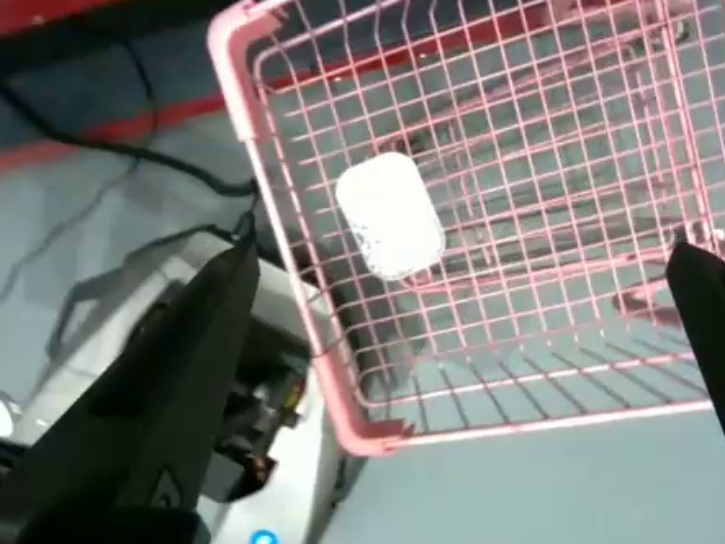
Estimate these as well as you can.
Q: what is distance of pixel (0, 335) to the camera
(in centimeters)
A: about 135.9 cm
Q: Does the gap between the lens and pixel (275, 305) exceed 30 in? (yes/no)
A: yes
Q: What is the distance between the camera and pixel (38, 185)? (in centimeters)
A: about 123.4 cm
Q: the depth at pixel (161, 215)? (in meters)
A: about 1.197 m
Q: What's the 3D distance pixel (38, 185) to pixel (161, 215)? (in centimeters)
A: about 27.5 cm
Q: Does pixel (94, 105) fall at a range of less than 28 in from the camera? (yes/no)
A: no
